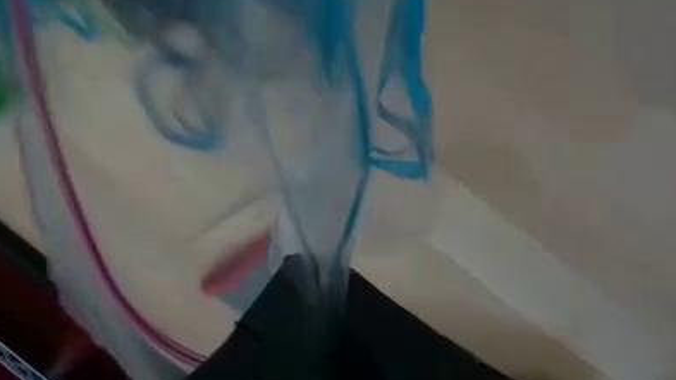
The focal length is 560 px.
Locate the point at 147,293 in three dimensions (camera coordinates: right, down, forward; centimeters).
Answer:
(-16.5, 8.9, 46.4)

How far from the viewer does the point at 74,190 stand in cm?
42.1

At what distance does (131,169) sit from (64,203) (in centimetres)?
10.2

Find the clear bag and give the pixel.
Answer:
[231, 91]

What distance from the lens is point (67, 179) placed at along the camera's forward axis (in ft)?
1.366

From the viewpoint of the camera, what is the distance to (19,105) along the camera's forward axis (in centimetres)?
38.4

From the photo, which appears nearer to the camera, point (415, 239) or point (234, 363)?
point (234, 363)

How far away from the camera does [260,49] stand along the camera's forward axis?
0.934 ft

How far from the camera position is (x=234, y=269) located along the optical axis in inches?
14.66

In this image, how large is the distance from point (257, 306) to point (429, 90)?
0.203 metres

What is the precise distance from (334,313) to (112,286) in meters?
0.450

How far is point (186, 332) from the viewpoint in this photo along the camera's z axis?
475 millimetres

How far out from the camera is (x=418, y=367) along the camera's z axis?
66mm

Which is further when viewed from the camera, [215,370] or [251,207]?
[251,207]

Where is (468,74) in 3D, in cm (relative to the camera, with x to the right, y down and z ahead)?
(5.7, -5.1, 25.5)

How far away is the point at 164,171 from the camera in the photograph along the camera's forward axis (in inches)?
14.49

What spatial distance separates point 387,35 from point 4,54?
263 millimetres

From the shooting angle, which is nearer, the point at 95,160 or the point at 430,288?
the point at 430,288
